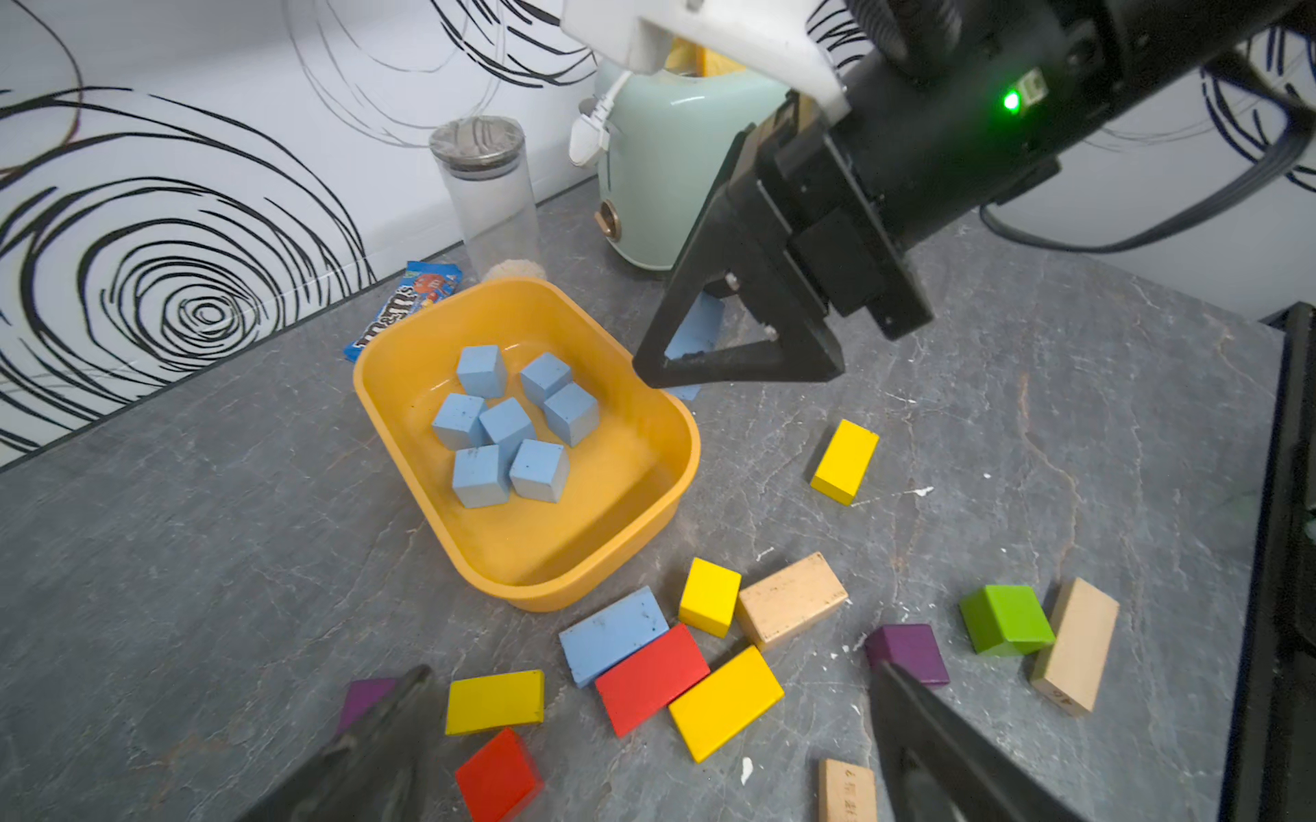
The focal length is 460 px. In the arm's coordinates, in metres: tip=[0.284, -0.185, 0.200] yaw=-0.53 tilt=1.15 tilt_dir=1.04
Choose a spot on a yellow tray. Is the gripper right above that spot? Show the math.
Yellow tray: pixel (532, 552)
Where the gripper would land: (649, 758)
Offset right in the picture ≈ -0.080 m
Offset up in the picture ≈ 0.107 m
Picture right, in the arm's axes = (cos(yaw), sin(yaw)) = (cos(-0.53), sin(-0.53)) = (0.863, -0.506)
Picture up, in the arm's axes = (-sin(yaw), cos(yaw)) = (0.506, 0.863)
Move = offset right × picture right + offset up × picture up = -0.080 × (0.863, -0.506) + 0.107 × (0.506, 0.863) = (-0.015, 0.133) m
New position = tip + move = (0.284, -0.185) + (-0.015, 0.133) = (0.269, -0.052) m
Length of the move = √((-0.015)² + 0.133²) = 0.134 m
Lined up (within 0.02 m)? 0.134 ≥ 0.02, so no
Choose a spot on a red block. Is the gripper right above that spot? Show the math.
Red block: pixel (665, 669)
Where the gripper would land: (649, 758)
Offset right in the picture ≈ 0.009 m
Offset up in the picture ≈ 0.039 m
Picture right, in the arm's axes = (cos(yaw), sin(yaw)) = (cos(-0.53), sin(-0.53)) = (0.863, -0.506)
Picture up, in the arm's axes = (-sin(yaw), cos(yaw)) = (0.506, 0.863)
Move = offset right × picture right + offset up × picture up = 0.009 × (0.863, -0.506) + 0.039 × (0.506, 0.863) = (0.028, 0.029) m
New position = tip + move = (0.284, -0.185) + (0.028, 0.029) = (0.312, -0.156) m
Length of the move = √(0.028² + 0.029²) = 0.040 m
Lined up (within 0.02 m)? 0.040 ≥ 0.02, so no
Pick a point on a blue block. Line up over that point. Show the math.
Blue block: pixel (569, 409)
Where the gripper would land: (649, 758)
Offset right in the picture ≈ -0.062 m
Offset up in the picture ≈ 0.201 m
Picture right, in the arm's axes = (cos(yaw), sin(yaw)) = (cos(-0.53), sin(-0.53)) = (0.863, -0.506)
Picture up, in the arm's axes = (-sin(yaw), cos(yaw)) = (0.506, 0.863)
Move = offset right × picture right + offset up × picture up = -0.062 × (0.863, -0.506) + 0.201 × (0.506, 0.863) = (0.048, 0.205) m
New position = tip + move = (0.284, -0.185) + (0.048, 0.205) = (0.332, 0.020) m
Length of the move = √(0.048² + 0.205²) = 0.211 m
Lined up before the move (within 0.02 m)? 0.211 ≥ 0.02, so no
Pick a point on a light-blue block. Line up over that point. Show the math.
Light-blue block: pixel (600, 640)
Where the gripper would land: (649, 758)
Offset right in the picture ≈ -0.029 m
Offset up in the picture ≈ 0.053 m
Picture right, in the arm's axes = (cos(yaw), sin(yaw)) = (cos(-0.53), sin(-0.53)) = (0.863, -0.506)
Picture up, in the arm's axes = (-sin(yaw), cos(yaw)) = (0.506, 0.863)
Move = offset right × picture right + offset up × picture up = -0.029 × (0.863, -0.506) + 0.053 × (0.506, 0.863) = (0.002, 0.060) m
New position = tip + move = (0.284, -0.185) + (0.002, 0.060) = (0.286, -0.125) m
Length of the move = √(0.002² + 0.060²) = 0.060 m
Lined up before the move (within 0.02 m)? 0.060 ≥ 0.02, so no
